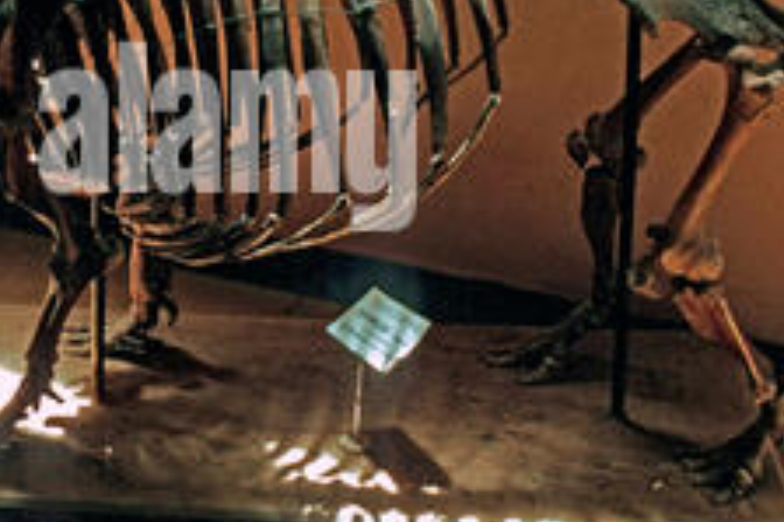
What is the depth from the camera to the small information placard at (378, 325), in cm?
423.0
